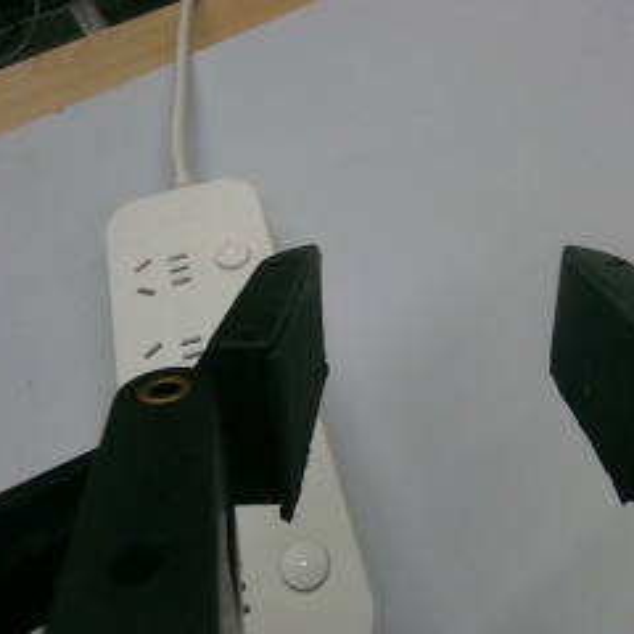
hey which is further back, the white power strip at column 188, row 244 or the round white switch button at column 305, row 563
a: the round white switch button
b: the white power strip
b
